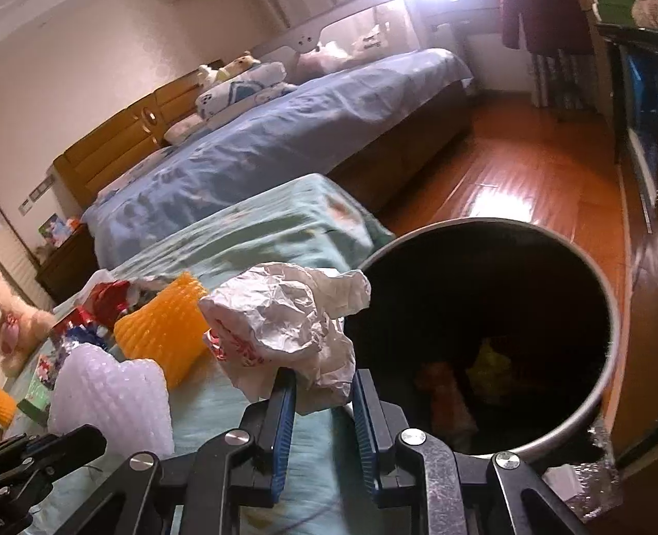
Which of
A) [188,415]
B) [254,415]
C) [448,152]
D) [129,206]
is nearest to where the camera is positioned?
[254,415]

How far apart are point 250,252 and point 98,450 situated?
226 millimetres

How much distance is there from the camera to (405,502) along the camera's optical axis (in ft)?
0.203

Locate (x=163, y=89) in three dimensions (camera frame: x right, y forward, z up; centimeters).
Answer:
(-136.5, 212.0, 154.2)

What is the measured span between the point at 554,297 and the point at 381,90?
998mm

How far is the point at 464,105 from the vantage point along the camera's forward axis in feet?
4.738

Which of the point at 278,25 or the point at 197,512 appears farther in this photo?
the point at 278,25

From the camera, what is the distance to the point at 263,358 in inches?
4.10

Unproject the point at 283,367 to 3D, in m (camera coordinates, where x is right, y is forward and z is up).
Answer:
(-0.016, 0.107, -0.035)

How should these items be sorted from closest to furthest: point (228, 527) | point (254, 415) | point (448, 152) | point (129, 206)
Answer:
1. point (228, 527)
2. point (254, 415)
3. point (129, 206)
4. point (448, 152)

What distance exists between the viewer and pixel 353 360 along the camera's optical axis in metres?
0.113

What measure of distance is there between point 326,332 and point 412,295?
7.19 inches

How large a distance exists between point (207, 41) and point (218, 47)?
0.136 metres

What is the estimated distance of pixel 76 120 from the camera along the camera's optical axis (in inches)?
66.36

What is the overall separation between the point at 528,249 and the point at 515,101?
90.51 inches

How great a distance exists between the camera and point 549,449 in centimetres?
10.4

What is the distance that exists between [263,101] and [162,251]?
1.542 metres

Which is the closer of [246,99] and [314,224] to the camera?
[314,224]

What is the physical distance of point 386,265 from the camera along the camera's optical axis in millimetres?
261

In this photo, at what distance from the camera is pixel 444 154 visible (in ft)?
4.702

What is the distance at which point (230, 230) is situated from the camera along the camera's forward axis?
0.377 metres

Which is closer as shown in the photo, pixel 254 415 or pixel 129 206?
pixel 254 415

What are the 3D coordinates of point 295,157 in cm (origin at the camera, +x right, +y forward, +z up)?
(-8.4, 77.8, 28.3)
